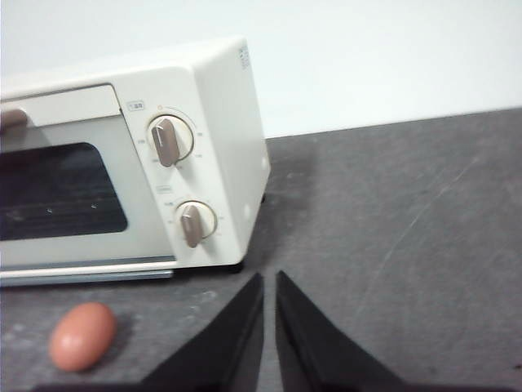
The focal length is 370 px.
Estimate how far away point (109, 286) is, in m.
0.39
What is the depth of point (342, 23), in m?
0.63
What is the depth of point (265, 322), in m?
0.30
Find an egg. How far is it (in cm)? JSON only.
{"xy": [82, 335], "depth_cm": 28.5}
